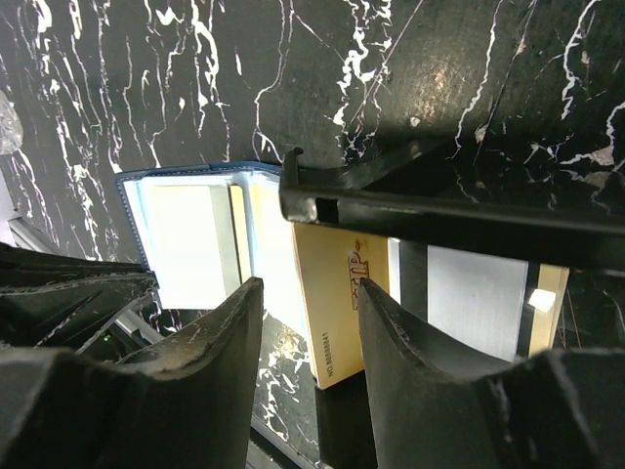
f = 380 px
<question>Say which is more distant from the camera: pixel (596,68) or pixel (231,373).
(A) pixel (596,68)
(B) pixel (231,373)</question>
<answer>A</answer>
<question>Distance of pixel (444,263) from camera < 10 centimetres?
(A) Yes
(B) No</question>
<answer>B</answer>
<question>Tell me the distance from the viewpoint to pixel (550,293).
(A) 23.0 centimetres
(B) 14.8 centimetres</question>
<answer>B</answer>
